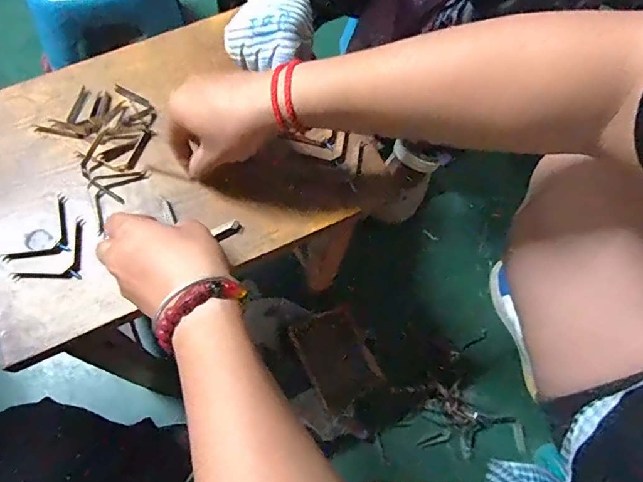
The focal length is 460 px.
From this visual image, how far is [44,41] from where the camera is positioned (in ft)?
2.880

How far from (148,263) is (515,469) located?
44.0cm

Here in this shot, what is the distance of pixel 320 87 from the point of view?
329 mm

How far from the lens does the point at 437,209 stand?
35.24 inches

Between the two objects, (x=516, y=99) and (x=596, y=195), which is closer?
(x=516, y=99)

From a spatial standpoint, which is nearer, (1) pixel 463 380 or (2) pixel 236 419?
(2) pixel 236 419

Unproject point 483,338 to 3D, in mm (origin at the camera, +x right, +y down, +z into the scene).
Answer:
(278, 170, 834)

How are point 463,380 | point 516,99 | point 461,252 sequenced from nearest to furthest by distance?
point 516,99
point 463,380
point 461,252

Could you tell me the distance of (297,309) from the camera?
2.584 ft

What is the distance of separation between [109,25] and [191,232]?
0.762 m

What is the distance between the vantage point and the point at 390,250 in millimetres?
869

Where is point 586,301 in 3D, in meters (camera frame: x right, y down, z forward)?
(0.239, 0.055, 0.446)

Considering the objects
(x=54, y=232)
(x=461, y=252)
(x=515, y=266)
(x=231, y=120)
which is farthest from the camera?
(x=461, y=252)

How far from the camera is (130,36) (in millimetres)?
901

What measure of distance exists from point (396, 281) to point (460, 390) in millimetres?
206

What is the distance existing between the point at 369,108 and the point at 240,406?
217 millimetres

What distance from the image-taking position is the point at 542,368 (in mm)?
489

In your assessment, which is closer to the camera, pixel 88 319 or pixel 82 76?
pixel 88 319

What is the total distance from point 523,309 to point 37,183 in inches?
19.73

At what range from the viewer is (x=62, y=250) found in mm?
392

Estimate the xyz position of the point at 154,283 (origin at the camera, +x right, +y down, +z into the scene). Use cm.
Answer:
(-11.8, 3.0, 31.1)

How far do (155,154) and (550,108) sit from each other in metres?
0.337

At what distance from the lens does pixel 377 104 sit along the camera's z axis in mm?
329
